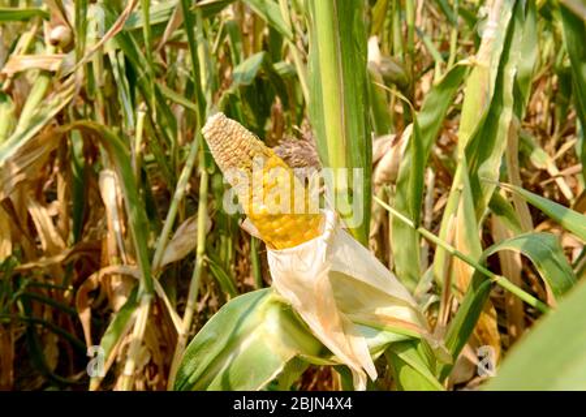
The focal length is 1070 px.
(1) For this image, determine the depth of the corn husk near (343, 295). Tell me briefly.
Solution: Estimated at 37.4 in.
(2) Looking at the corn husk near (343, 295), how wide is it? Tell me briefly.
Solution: I'd put it at 3.2 in.
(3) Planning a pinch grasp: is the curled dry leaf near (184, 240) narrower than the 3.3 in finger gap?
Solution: yes
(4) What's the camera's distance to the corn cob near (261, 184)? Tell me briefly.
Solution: Maybe 34.7 in.
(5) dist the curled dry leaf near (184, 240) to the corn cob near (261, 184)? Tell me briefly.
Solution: Somewhere around 22.9 in.
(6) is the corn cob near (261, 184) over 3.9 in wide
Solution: no
